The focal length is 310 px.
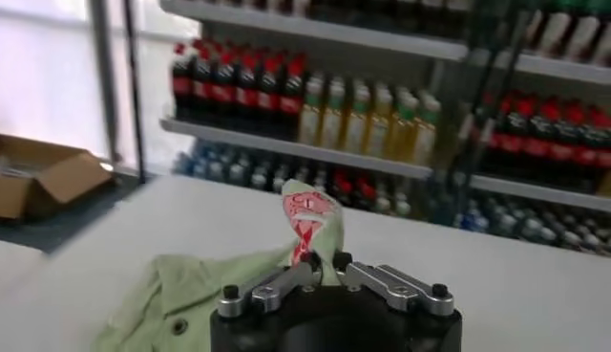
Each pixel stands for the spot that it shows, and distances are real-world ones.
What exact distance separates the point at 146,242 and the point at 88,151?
1762mm

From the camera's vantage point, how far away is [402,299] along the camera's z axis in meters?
0.162

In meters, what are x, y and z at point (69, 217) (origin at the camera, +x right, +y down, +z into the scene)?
(-1.223, 0.197, 1.587)

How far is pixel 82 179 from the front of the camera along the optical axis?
1.684m

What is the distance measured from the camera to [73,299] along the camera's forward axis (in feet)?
0.956

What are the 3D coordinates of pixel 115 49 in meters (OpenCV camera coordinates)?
(-0.957, -0.639, 1.536)

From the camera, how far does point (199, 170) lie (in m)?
1.098

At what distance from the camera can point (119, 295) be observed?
30.3cm

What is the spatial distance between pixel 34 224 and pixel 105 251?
1619 millimetres

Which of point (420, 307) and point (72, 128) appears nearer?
point (420, 307)

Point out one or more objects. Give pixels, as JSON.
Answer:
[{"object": "small dark button", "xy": [179, 326]}]

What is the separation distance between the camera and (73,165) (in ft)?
5.447

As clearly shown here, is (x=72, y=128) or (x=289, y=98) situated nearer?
(x=289, y=98)

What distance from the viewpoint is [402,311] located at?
0.161m

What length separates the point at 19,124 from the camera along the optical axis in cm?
170.7

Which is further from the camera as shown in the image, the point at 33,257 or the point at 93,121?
the point at 93,121

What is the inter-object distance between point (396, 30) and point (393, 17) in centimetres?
3.1

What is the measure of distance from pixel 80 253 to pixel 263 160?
2.670 feet
